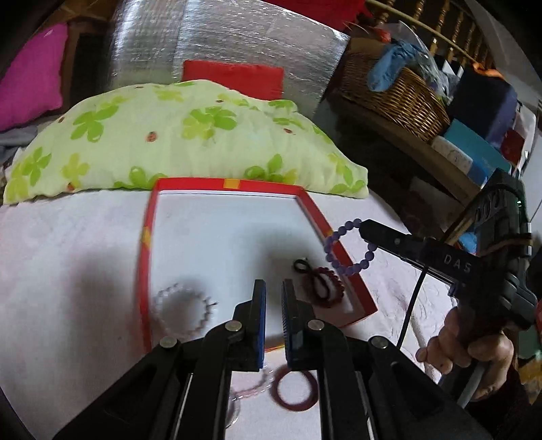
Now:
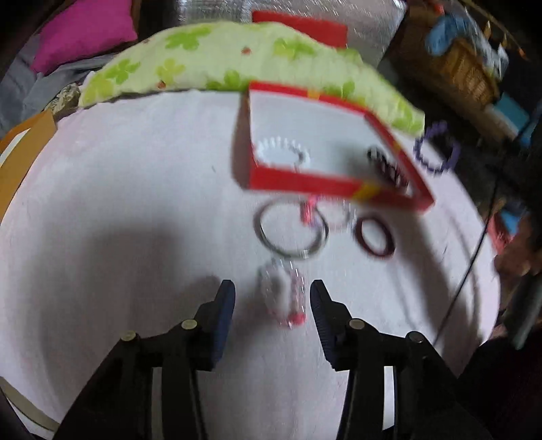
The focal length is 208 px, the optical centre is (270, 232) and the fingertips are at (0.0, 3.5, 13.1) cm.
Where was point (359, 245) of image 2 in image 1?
[276, 405]
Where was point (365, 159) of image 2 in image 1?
[289, 276]
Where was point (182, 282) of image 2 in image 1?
out of view
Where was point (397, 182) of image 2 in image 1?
[330, 293]
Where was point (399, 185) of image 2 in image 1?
[333, 296]
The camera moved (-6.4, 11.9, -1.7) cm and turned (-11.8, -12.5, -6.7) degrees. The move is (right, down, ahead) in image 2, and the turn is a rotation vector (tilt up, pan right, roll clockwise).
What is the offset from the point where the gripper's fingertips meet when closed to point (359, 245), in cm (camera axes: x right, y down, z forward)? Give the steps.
Same point in image 1: (276, 405)
Lens distortion: too large to triangulate
Estimated depth ≈ 19.2 cm
Right of the camera ≈ 8.8 cm
Down from the camera ≈ 1.3 cm
Offset = (right, down, depth) - fingertips = (8.8, 1.3, 19.2) - (0.0, 3.5, 13.1) = (8.8, -2.2, 6.1) cm
Between the fingers? no
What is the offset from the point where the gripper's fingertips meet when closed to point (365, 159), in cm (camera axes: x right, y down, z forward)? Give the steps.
Same point in image 1: (289, 276)
Lens distortion: too large to triangulate
Estimated depth ≈ 27.6 cm
Right of the camera ≈ 14.3 cm
Down from the camera ≈ -10.9 cm
Offset = (right, down, depth) - fingertips = (14.3, -10.9, 27.6) - (0.0, 3.5, 13.1) = (14.3, -14.4, 14.5) cm
Between the fingers? no
